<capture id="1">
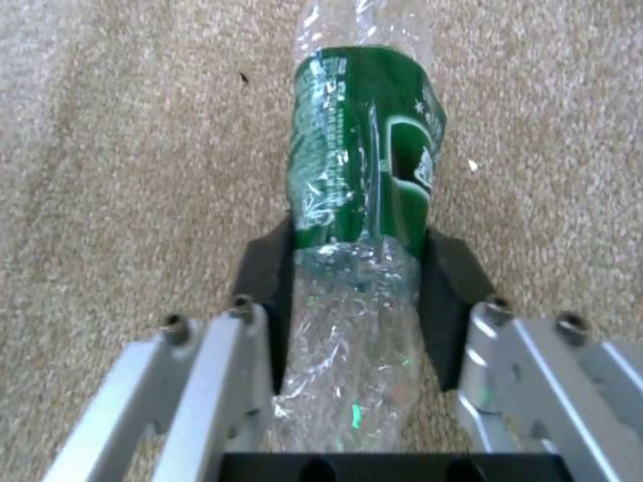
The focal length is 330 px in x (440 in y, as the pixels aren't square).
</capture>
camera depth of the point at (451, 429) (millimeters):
139
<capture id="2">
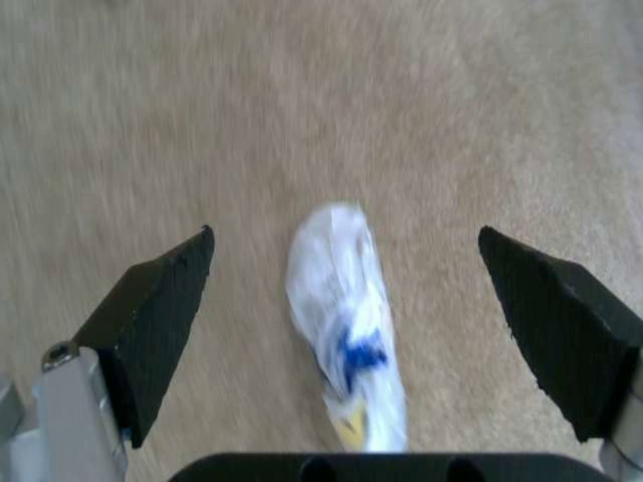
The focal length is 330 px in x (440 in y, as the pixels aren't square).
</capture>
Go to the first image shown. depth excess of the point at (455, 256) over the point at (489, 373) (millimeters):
22
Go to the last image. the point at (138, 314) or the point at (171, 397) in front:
point at (138, 314)
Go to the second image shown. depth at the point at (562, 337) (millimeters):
86
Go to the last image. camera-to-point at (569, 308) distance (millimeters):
84
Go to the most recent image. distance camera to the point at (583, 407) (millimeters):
80
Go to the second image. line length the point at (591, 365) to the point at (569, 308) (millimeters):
11
